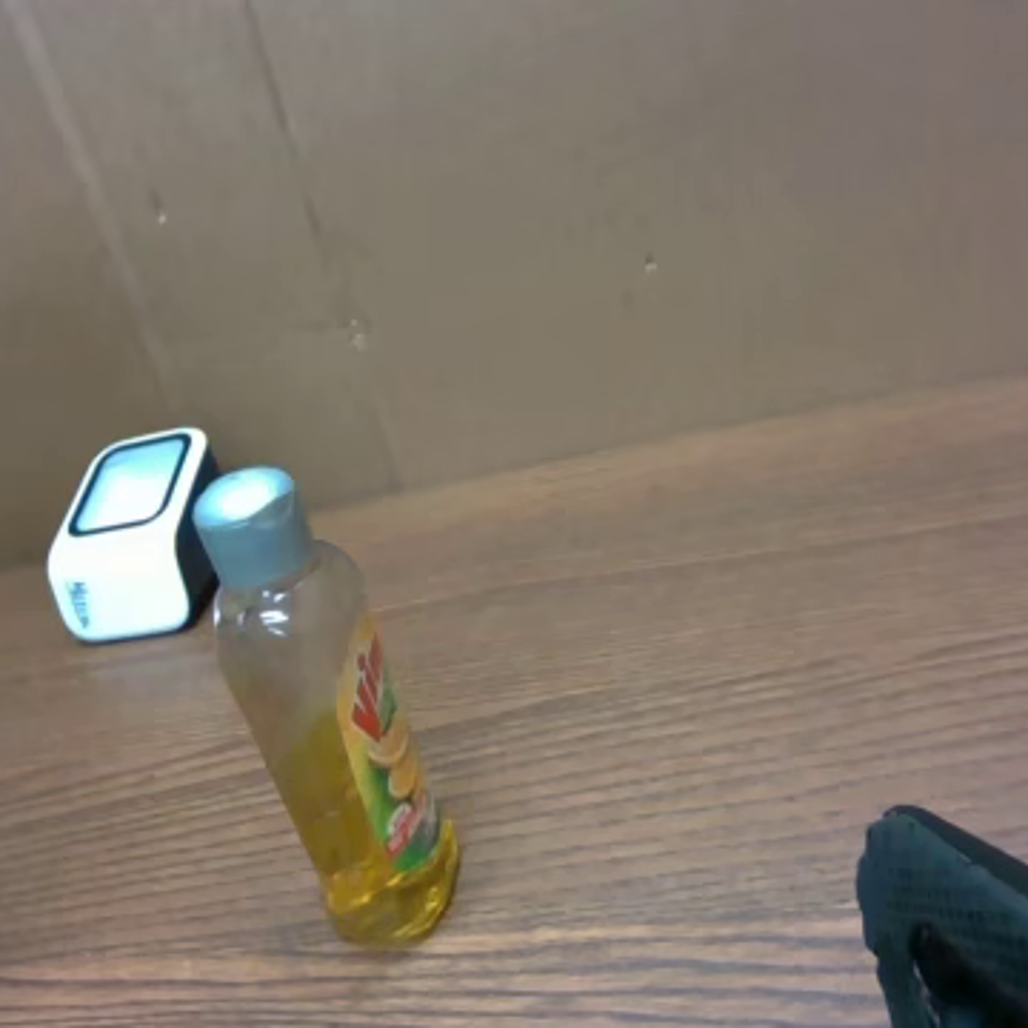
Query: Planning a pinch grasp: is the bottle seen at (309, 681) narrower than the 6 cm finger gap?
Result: yes
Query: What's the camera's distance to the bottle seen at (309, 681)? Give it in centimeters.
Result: roughly 27.6 cm
